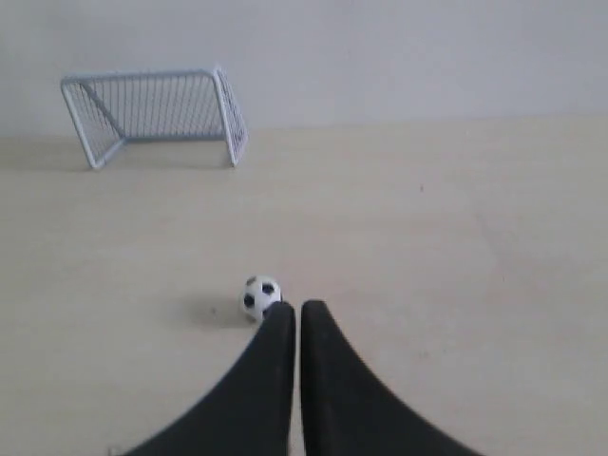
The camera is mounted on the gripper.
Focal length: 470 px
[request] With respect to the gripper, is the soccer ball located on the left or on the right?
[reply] left
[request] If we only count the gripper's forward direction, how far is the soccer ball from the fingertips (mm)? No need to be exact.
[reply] 227 mm
